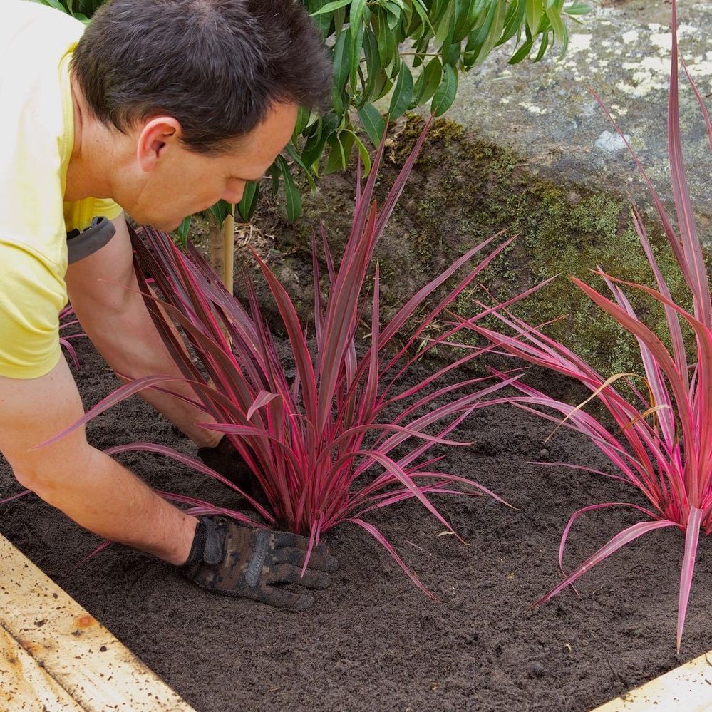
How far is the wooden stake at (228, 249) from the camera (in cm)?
183.8
